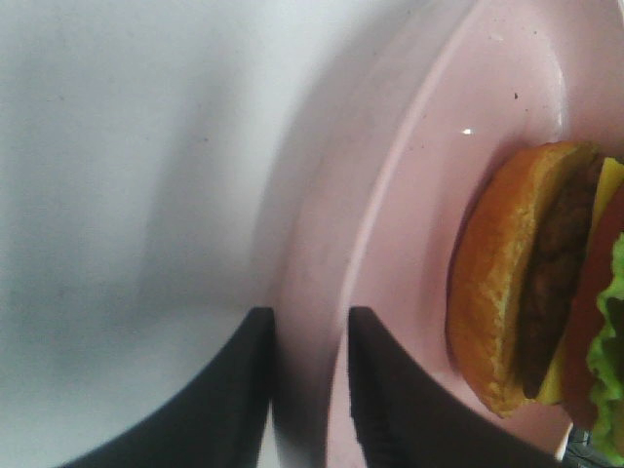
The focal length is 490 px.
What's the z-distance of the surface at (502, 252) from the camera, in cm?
15.6 cm
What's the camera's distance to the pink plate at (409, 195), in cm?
14.6 cm
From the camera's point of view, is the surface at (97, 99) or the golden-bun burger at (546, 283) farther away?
the golden-bun burger at (546, 283)
